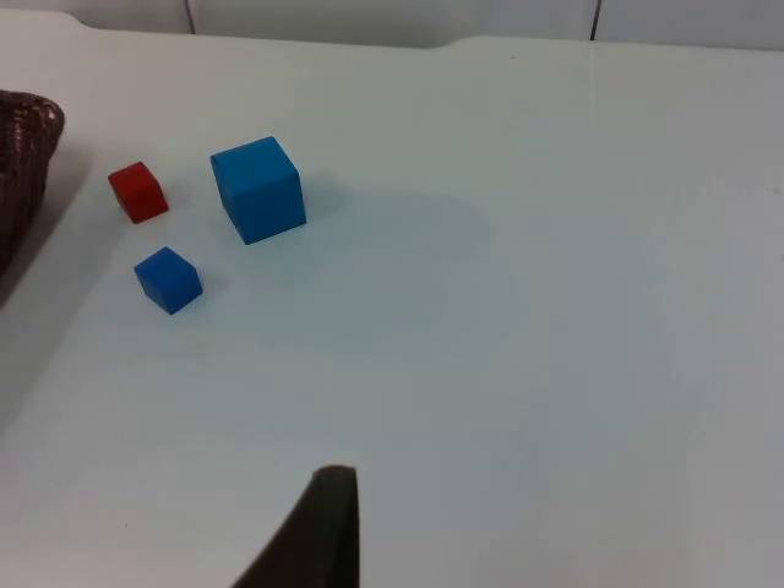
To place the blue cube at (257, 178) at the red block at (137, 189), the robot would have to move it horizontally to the left in the image.
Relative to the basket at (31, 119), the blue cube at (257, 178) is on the right in the image.
